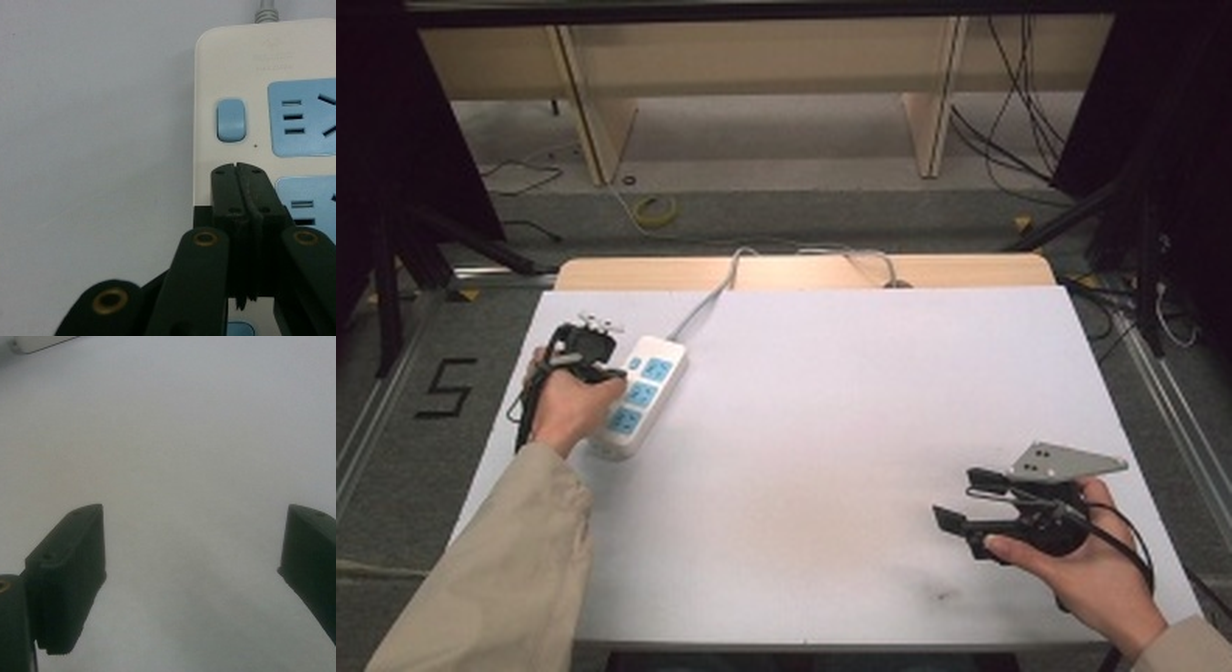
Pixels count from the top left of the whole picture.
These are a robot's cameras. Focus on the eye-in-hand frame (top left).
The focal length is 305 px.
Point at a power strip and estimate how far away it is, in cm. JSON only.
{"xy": [305, 56], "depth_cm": 13.1}
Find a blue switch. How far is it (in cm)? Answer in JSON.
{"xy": [231, 119], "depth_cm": 12.3}
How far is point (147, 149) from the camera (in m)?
0.157
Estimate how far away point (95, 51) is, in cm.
18.2
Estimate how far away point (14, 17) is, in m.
0.199
